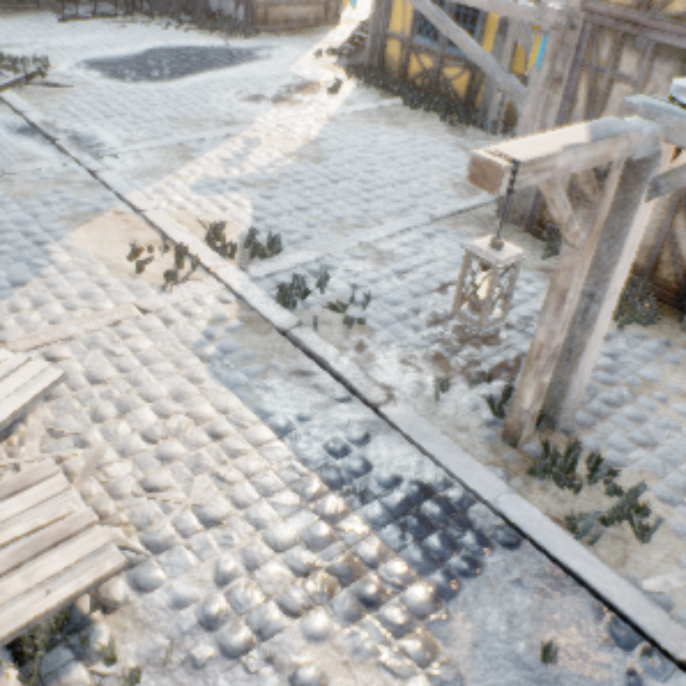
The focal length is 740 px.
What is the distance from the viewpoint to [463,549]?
5822mm

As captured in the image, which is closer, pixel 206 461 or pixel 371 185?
pixel 206 461

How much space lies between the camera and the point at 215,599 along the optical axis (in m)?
5.18

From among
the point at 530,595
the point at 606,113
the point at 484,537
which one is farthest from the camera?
the point at 606,113

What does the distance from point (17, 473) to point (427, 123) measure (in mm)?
10468

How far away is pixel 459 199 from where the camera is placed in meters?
11.2

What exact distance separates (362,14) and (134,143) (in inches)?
482

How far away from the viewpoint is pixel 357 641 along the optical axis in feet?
16.7

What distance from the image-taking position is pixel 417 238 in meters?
9.96

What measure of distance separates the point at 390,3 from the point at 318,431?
37.3 feet

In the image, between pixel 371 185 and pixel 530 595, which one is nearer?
pixel 530 595

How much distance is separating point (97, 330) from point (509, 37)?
9296 millimetres

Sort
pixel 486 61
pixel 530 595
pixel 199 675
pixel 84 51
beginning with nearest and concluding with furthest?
pixel 199 675 → pixel 530 595 → pixel 486 61 → pixel 84 51

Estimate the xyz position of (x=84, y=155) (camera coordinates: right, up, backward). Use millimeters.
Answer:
(-3949, 2875, -10832)

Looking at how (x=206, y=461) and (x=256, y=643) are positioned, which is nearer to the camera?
(x=256, y=643)

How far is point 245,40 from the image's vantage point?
1752cm

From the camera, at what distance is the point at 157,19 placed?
719 inches

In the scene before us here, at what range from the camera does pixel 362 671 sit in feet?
16.1

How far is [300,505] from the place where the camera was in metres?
5.96

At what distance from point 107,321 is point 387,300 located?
125 inches

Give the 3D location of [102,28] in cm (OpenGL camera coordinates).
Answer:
(-584, 764, -1709)

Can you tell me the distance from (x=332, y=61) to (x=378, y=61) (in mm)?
1610

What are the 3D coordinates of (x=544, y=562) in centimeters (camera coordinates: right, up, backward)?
(152, -165, -582)
